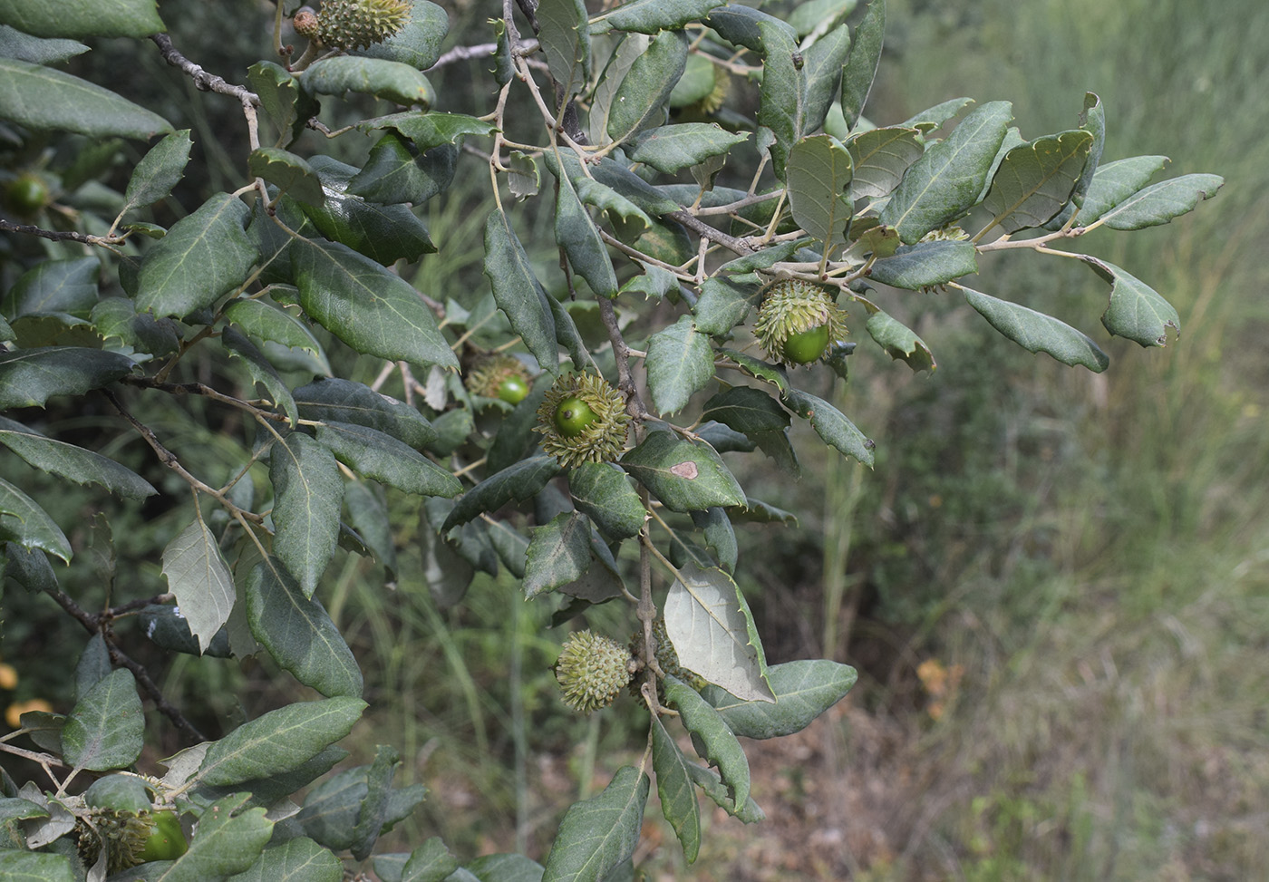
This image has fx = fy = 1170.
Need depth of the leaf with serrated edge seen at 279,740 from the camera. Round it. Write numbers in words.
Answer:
thirty centimetres
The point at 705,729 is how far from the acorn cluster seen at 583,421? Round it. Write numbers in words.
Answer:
nine centimetres
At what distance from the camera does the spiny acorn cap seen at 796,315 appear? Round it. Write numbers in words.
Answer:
thirty-one centimetres
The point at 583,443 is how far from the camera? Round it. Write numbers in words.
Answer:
thirty-four centimetres
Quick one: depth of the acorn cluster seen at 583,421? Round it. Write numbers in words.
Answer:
thirty-four centimetres
